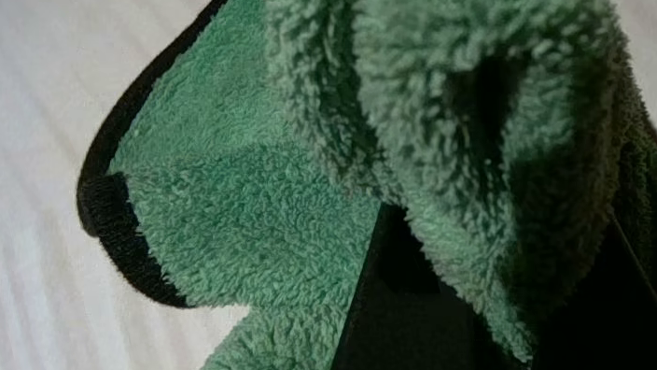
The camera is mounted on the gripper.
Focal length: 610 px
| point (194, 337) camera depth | 0.167 m |
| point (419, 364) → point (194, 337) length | 0.105 m |
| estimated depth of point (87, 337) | 0.179 m |
